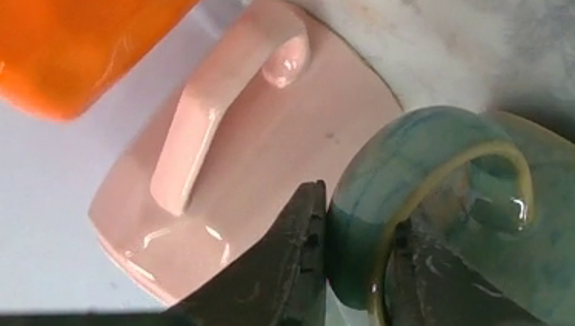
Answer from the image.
How far into the scene is point (262, 16), counting from the camera? Give it in centimetres. Number only.
21.0
Estimate, in the real 3D scene, the distance from point (372, 299) to point (291, 277). Give it in centimetres. Number only.
3.4
Estimate how far from the lens point (331, 63) is. Give it in centimetres. Number only.
24.0
